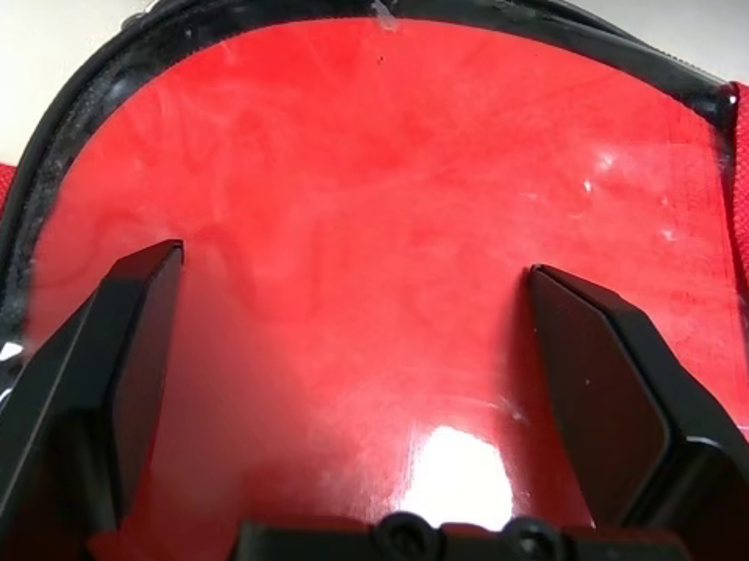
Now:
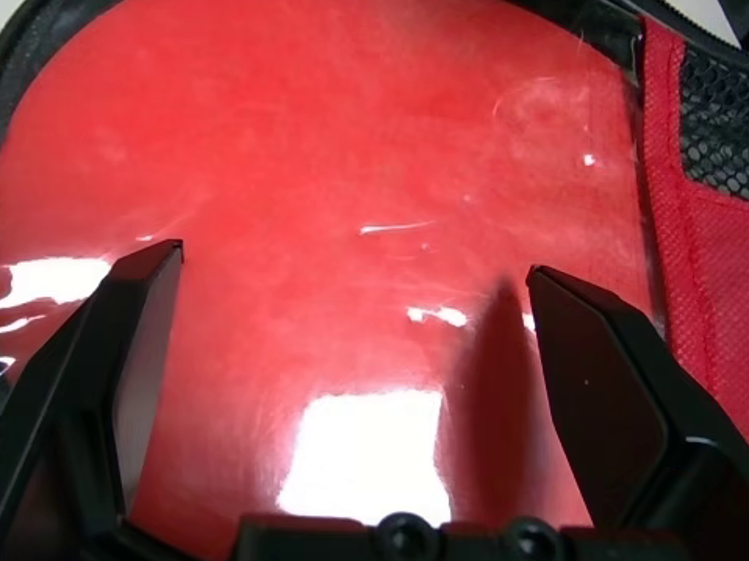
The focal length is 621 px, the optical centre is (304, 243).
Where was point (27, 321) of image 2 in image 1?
hidden
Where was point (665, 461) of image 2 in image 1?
on the gripper
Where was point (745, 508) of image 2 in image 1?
on the gripper
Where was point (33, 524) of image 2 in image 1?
on the gripper
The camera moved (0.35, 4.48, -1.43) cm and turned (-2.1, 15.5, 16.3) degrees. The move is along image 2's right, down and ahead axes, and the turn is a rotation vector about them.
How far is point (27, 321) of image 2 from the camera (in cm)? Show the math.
Same point in image 1: hidden, so can't triangulate
Depth by eye ≈ 12.9 cm
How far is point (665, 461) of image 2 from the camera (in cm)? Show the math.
Same point in image 1: it moves with the camera, so can't triangulate
Depth by eye ≈ 8.1 cm
